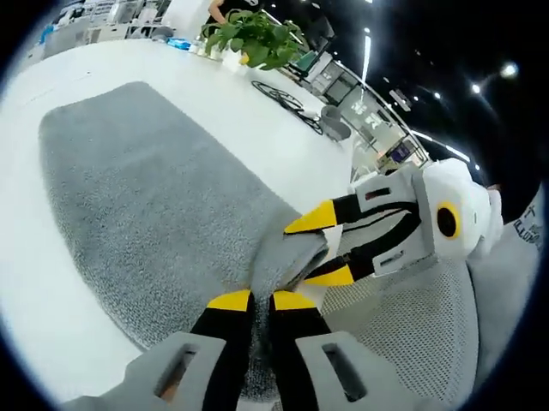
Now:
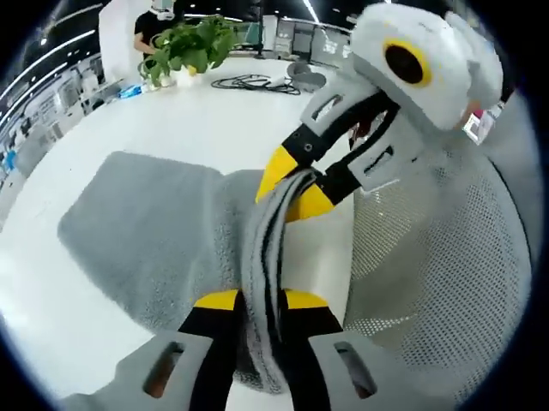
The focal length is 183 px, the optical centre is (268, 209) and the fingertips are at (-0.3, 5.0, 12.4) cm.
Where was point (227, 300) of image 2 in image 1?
[240, 301]
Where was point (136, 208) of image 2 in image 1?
[140, 149]
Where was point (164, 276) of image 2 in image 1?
[144, 238]
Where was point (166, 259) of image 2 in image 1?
[154, 222]
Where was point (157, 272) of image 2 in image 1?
[137, 230]
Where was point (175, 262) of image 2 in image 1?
[164, 230]
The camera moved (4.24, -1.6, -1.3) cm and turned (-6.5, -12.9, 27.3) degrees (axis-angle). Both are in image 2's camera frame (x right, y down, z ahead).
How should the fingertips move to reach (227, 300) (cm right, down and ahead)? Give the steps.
In image 1: (240, 301)
Lens distortion: large, but it has little effect on this depth
With the camera's turn undone = (240, 301) rotated by (6.5, 12.9, -27.3) degrees = (319, 271)
Parallax in x = 319 - 227 = 92 px
Pixels from centre = 319 - 268 = 51 px
Depth = (focal length * move right - pixels from centre * move ahead) / parallax = (183 * 4.24 - 51 * (-1.3)) / 92 = (775.92 - (-66.3)) / 92 = 842.22 / 92 = 9.2 cm
Right of the camera ≈ -2.3 cm
Down from the camera ≈ 5.1 cm
Offset = (right, down, depth) - fingertips = (-2.3, 5.1, 9.2) - (-0.3, 5.0, 12.4) = (-2.0, 0.1, -3.2) cm
If I closed now, would that point be between the fingertips? maybe
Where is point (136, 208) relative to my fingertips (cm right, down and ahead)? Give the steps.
In image 1: (140, 149)
Lens distortion: large, but it has little effect on this depth
With the camera's turn undone = (140, 149) rotated by (6.5, 12.9, -27.3) degrees = (175, 186)
Parallax in x = 175 - 136 = 39 px
Pixels from centre = 175 - 268 = -93 px
Depth = (focal length * move right - pixels from centre * move ahead) / parallax = (183 * 4.24 - (-93) * (-1.3)) / 39 = (775.92 - 120.9) / 39 = 655.02 / 39 = 16.8 cm
Right of the camera ≈ -14.9 cm
Down from the camera ≈ -0.1 cm
Offset = (right, down, depth) - fingertips = (-14.9, -0.1, 16.8) - (-0.3, 5.0, 12.4) = (-14.6, -5.1, 4.4) cm
If I closed now, would that point be between the fingertips? no
